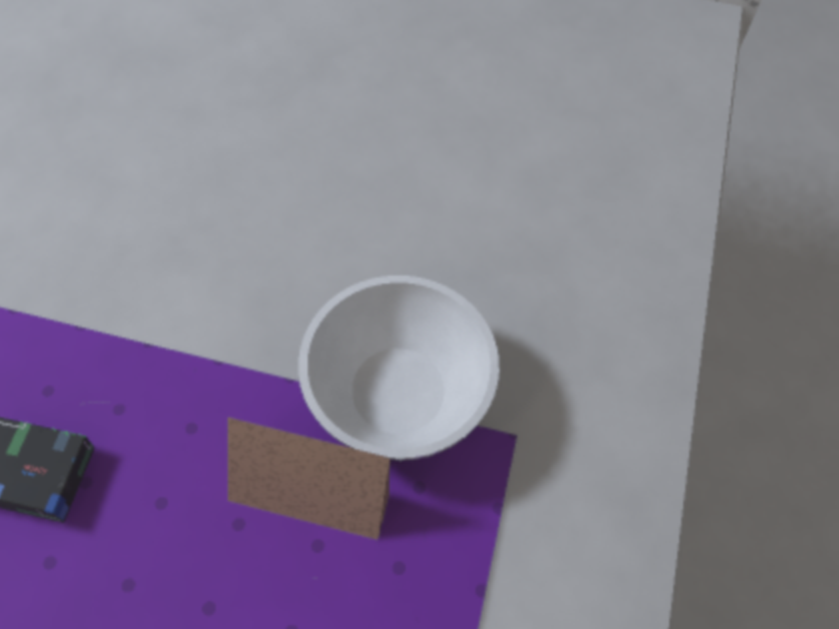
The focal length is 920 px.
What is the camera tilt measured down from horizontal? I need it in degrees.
62°.
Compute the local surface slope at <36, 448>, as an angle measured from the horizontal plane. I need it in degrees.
0°.
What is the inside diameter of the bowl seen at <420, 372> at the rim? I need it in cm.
10.4 cm.
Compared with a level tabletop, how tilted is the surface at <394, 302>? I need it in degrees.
63°.
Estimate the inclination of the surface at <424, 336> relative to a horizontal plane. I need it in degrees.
50°.
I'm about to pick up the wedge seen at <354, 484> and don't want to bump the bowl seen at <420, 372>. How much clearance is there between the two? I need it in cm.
0.4 cm.
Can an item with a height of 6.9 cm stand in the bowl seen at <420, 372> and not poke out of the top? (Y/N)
N.
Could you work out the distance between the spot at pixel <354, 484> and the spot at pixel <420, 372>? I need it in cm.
9.3 cm.
